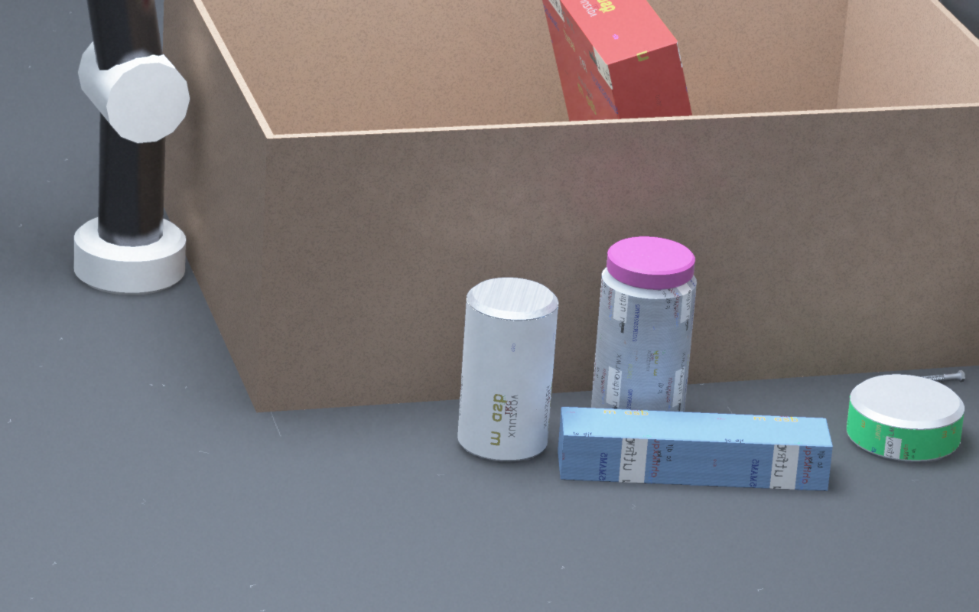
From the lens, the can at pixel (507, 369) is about 2.6 metres away.
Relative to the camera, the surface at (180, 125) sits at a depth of 3.0 metres.
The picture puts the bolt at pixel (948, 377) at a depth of 2.8 metres.
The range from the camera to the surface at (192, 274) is 2.9 metres.
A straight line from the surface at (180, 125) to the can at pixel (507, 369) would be 0.5 metres long.
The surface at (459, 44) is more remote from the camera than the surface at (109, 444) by 0.4 metres.
